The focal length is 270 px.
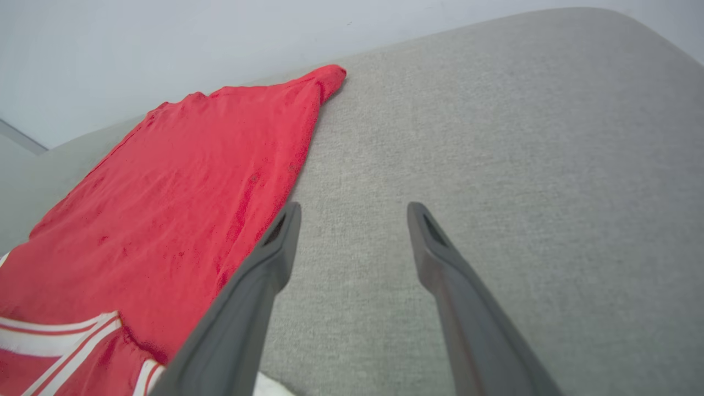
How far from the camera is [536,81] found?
228mm

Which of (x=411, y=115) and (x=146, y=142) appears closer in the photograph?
(x=411, y=115)

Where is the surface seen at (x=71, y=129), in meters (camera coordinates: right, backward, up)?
(-0.798, -0.731, 0.186)

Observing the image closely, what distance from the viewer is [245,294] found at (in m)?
0.068

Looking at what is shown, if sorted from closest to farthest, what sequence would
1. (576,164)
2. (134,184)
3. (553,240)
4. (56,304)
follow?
(553,240) → (576,164) → (56,304) → (134,184)

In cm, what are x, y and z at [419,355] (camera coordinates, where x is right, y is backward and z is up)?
(3.7, -14.1, -8.6)

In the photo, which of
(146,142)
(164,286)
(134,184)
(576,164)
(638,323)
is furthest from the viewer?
(146,142)

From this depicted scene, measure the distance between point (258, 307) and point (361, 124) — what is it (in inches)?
8.17

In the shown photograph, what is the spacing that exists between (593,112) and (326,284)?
234 mm

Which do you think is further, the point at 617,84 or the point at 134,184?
the point at 134,184

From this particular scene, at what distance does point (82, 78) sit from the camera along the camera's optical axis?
23.33 inches

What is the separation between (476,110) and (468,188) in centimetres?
8.1

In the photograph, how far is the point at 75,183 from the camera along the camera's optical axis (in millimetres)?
353

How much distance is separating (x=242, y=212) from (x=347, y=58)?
0.248m

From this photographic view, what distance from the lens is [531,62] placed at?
0.245 meters

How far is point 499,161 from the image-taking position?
19.0 cm

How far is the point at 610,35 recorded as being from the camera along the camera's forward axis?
250mm

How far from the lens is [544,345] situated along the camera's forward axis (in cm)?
12.9

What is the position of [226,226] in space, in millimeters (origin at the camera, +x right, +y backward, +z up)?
(-101, -220, -26)

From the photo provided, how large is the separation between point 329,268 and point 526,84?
22.7cm

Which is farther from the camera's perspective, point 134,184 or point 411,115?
point 134,184

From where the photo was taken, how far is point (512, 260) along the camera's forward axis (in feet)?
0.502

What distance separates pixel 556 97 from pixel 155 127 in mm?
481
